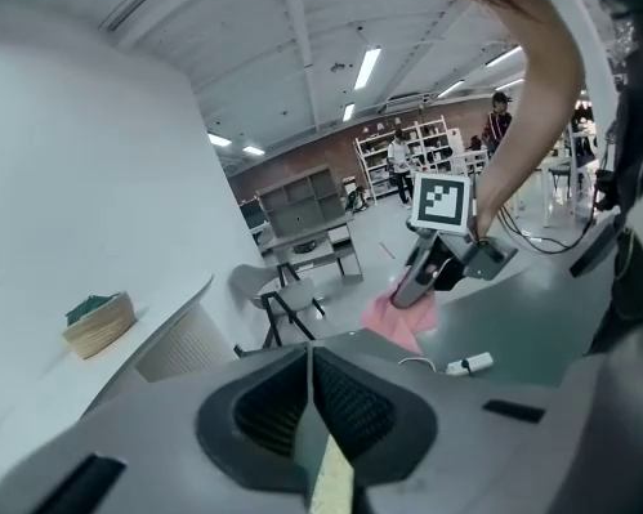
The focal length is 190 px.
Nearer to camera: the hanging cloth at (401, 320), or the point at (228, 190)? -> The hanging cloth at (401, 320)
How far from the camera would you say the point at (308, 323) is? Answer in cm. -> About 183.9 centimeters
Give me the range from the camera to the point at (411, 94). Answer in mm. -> About 3922 millimeters
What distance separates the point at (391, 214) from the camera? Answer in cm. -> About 394.5 centimeters
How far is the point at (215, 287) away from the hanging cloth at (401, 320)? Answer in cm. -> About 128.8 centimeters
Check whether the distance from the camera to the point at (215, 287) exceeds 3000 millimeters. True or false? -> False
